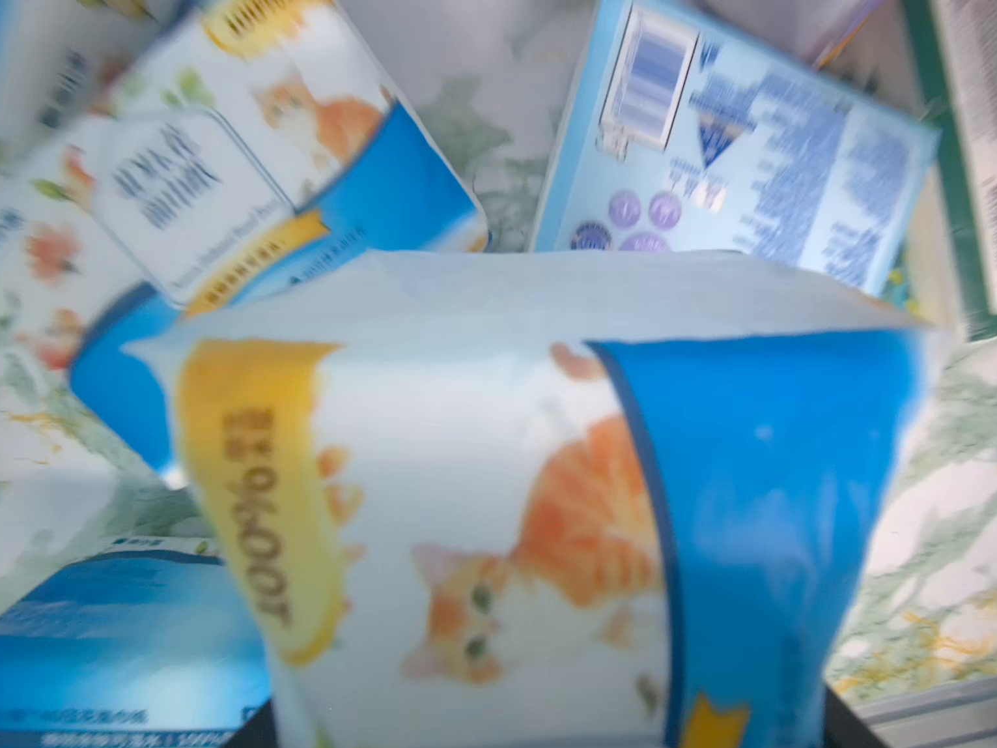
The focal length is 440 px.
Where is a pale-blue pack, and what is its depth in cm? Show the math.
Location: (721, 150)
Opposite edges: (567, 115), (910, 214)
Size in the image = sqrt((910 - 567)^2 + (214 - 115)^2) = 357 px
Actual size ≈ 12.9 cm
Distance from the camera = focal length * actual size / size in the image = 440 * 12.9 / 357 = 15.9 cm
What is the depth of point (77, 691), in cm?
13.8
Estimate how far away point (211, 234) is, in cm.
11.8
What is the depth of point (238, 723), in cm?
14.5
